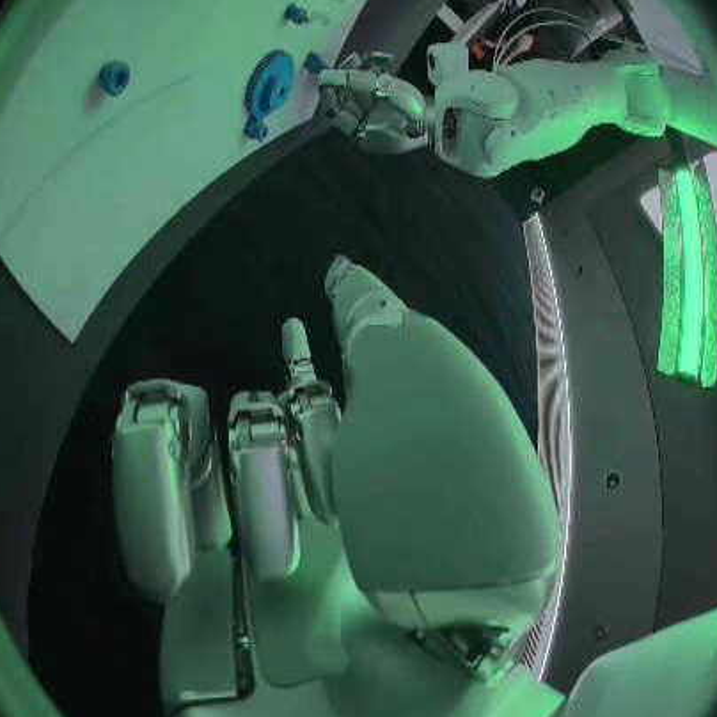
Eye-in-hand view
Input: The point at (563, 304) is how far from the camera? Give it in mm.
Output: 1445
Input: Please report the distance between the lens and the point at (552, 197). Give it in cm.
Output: 197
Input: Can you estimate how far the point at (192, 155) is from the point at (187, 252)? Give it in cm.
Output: 11
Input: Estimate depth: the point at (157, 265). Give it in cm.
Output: 20
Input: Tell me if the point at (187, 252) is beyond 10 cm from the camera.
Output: Yep
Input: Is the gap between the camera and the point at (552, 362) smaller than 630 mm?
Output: Nope
